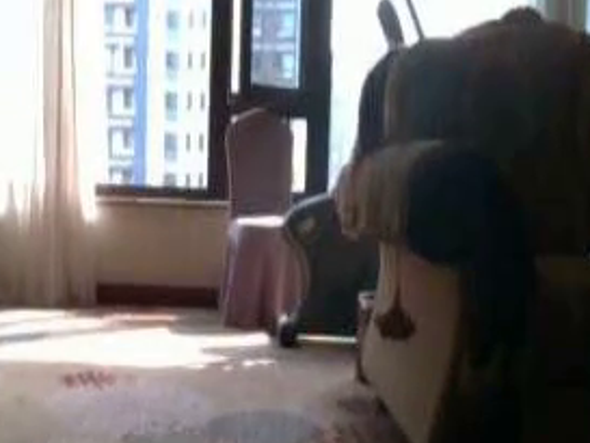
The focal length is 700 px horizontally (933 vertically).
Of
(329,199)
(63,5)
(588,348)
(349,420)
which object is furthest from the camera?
(63,5)

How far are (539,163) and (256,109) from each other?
7.017 feet

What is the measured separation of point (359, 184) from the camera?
2.09 meters

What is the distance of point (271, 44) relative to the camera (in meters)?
4.23

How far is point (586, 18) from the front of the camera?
4189mm

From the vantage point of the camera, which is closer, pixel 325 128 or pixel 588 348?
pixel 588 348

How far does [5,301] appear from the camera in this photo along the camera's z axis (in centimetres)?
388.0

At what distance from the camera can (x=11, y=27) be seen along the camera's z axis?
3.90m

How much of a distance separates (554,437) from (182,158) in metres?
2.88

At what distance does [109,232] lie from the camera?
4012mm

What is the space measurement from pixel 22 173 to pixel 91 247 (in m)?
0.50

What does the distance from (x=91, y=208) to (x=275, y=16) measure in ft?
4.49

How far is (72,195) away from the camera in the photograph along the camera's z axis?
3942mm

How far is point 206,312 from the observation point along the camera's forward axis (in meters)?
3.96

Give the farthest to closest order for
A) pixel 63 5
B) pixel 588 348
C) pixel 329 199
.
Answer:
pixel 63 5 > pixel 329 199 > pixel 588 348

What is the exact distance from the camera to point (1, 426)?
6.427 feet

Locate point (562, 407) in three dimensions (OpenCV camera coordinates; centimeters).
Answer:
(60.8, 32.4, 168.8)

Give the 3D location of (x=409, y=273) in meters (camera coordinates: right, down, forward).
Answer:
(0.314, 0.113, 2.037)

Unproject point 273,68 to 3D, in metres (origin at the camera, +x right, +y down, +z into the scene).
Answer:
(-0.142, -0.673, 4.236)

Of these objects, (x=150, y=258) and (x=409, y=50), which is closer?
(x=409, y=50)

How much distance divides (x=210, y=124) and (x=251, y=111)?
29.1 centimetres

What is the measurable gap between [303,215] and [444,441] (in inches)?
69.14

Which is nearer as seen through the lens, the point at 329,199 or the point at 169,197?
the point at 329,199
